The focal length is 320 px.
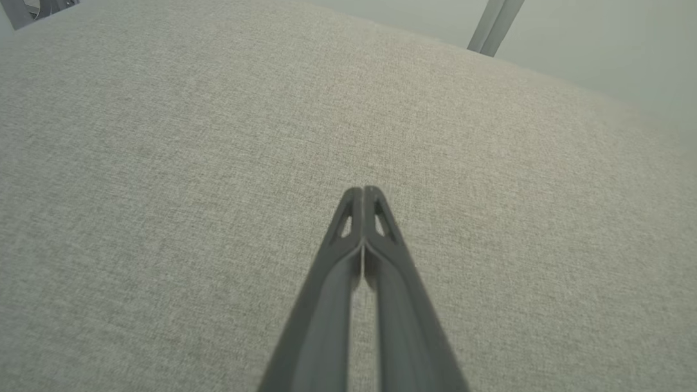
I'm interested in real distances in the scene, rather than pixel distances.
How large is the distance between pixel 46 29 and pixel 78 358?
28.6 cm

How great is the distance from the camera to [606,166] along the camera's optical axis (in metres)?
0.258

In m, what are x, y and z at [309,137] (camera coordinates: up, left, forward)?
(0.041, 0.026, 0.210)

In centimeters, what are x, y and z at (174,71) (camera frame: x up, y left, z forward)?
(9.5, 13.2, 22.9)

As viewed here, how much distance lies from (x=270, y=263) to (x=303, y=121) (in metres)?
0.107

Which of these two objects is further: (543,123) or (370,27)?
(370,27)

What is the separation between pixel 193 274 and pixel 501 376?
0.153 metres

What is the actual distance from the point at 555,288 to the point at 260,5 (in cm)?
39.1

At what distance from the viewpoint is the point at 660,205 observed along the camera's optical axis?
0.239m

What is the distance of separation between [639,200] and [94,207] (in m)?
0.369

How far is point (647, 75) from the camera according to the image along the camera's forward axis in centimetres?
67.2

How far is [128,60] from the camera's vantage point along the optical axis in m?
0.229

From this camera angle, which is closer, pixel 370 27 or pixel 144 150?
pixel 144 150

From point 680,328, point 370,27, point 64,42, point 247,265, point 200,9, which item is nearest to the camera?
point 247,265

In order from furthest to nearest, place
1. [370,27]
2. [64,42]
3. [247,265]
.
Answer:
[370,27]
[64,42]
[247,265]

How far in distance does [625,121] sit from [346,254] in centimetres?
42.5

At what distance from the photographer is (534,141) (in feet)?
0.850

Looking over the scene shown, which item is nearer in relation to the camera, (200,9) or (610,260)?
(610,260)

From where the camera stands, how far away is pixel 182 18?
0.949 feet

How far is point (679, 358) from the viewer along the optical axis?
6.52 inches

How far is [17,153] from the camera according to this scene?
0.163 m

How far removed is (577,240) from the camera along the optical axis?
19.9 cm

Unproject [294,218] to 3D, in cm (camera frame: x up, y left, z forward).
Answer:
(-1.2, 2.9, 17.2)
